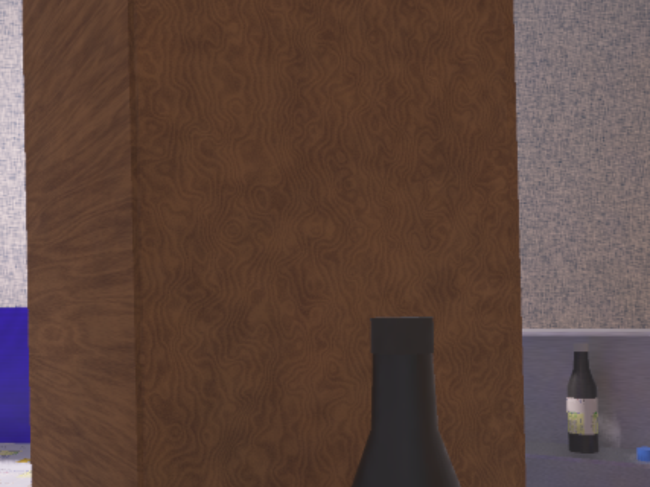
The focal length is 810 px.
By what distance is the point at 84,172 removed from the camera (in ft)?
1.760

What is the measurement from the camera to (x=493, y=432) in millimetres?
555

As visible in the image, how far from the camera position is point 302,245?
491mm

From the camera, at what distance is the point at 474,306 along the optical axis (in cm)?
55.4

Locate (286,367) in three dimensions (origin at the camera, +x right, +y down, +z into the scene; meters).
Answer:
(-0.023, 0.074, 0.479)

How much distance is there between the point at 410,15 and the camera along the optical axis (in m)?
0.544

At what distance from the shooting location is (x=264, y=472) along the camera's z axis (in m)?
0.466

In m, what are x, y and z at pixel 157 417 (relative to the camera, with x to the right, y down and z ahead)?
(-0.092, 0.096, 0.436)

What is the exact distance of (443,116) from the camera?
0.552 metres

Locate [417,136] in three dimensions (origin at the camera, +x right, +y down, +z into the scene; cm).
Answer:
(5.9, -6.9, 54.0)

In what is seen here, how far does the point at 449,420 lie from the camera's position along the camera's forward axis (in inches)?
21.14

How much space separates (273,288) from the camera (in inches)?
18.84
